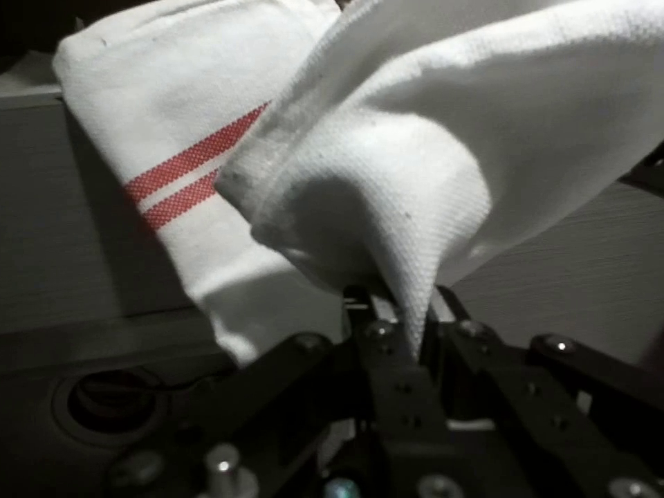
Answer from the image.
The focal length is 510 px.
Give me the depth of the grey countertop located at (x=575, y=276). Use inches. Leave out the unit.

12.7

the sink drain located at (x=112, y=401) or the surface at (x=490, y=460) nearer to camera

surface at (x=490, y=460)

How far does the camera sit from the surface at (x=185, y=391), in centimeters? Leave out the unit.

51.6

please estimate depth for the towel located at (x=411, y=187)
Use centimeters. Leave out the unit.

13.6

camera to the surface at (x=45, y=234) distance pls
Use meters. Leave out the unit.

0.235

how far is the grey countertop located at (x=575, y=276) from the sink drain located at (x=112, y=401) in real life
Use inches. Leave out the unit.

17.5

